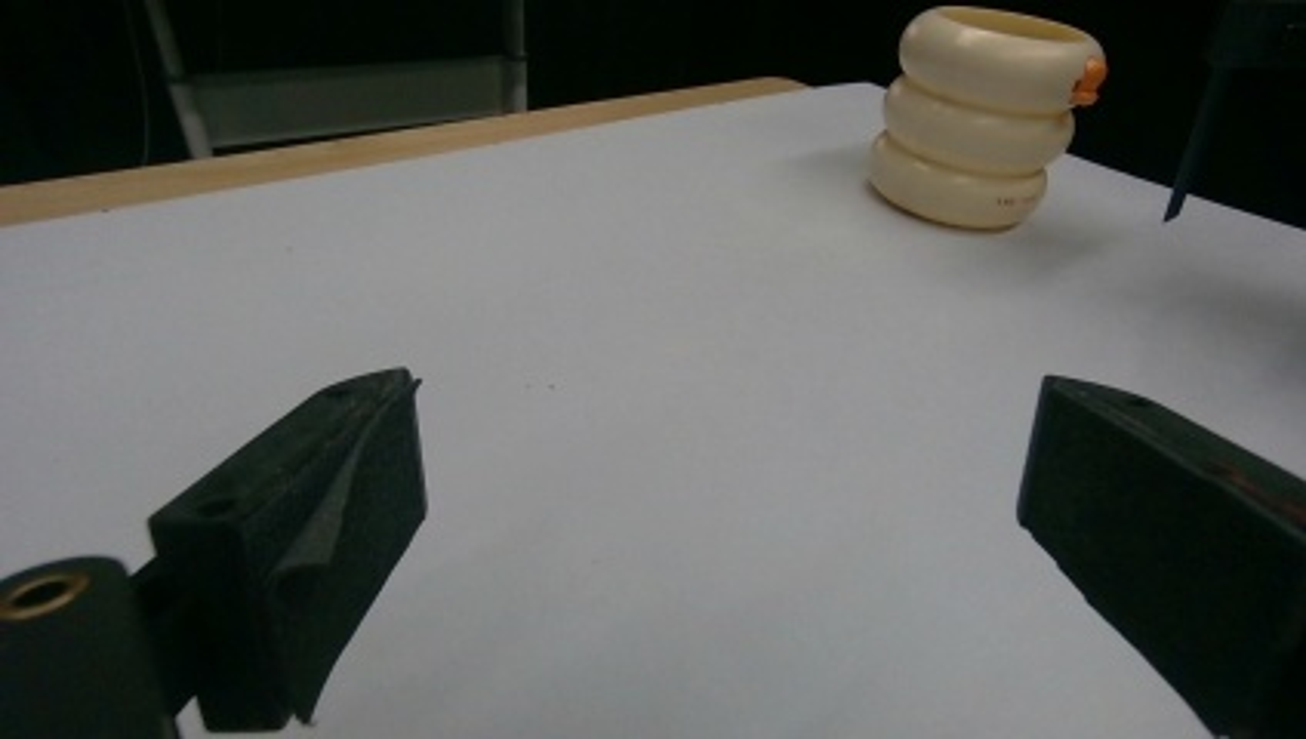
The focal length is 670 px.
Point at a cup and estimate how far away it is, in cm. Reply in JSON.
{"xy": [1005, 69], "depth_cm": 32.3}
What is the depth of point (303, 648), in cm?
6.6
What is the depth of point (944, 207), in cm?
37.1
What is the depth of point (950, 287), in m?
0.330
